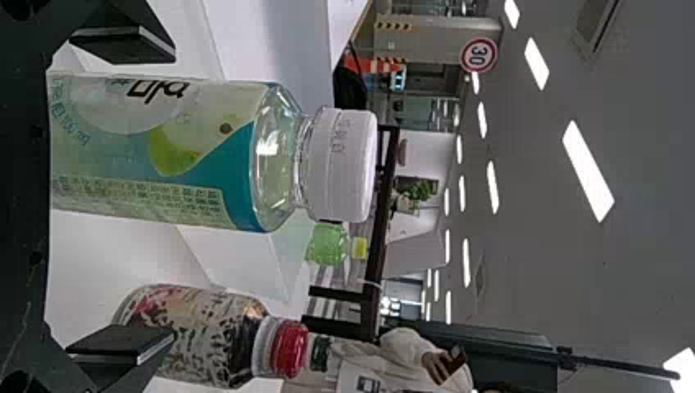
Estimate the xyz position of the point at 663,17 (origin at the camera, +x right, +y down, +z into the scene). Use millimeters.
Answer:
(2325, -1318, 2602)

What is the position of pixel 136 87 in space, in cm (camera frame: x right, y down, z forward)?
(-7.9, -4.1, 13.2)

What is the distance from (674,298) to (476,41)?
3.388m

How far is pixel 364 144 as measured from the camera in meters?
0.135

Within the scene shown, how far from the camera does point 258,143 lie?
0.408 feet

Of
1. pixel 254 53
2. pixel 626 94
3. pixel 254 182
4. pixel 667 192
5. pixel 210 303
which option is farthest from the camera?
pixel 626 94

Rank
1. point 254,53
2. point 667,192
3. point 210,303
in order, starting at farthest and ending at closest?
1. point 667,192
2. point 254,53
3. point 210,303

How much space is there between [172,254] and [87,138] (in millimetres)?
200

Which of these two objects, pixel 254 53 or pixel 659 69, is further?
pixel 659 69

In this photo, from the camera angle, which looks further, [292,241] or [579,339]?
[579,339]

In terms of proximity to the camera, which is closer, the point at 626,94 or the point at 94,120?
the point at 94,120

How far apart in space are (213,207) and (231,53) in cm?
28.7

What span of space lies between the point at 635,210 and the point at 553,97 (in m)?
2.073

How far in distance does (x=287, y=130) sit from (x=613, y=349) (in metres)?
3.642

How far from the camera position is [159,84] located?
13.3cm

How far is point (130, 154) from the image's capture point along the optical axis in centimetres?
12.6

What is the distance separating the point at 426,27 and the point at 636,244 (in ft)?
19.171

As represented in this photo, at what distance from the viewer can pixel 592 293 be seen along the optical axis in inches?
123.59

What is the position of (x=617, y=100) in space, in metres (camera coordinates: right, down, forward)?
(2.330, -0.821, 3.041)

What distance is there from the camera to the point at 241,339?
248 mm

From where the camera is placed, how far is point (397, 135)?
2019mm

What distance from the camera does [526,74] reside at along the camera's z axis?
519.4 cm

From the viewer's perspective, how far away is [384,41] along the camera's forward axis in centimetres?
732.1
